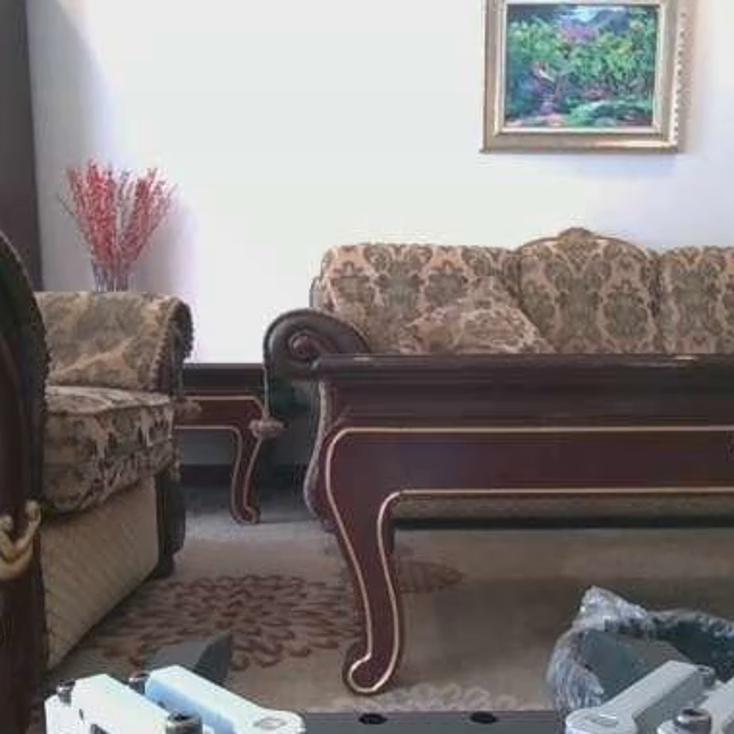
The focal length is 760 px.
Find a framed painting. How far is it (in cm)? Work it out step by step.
Location: (586, 74)
Edges: (487, 74), (684, 74)
Size in pixels = 684 - 487 = 197 px
Physical size ≈ 77.7 cm
Depth = focal length · physical size / size in pixels = 760 · 77.7 / 197 = 299.8 cm
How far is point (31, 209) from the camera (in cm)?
297.6
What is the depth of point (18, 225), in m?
2.868
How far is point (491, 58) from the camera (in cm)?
298.2
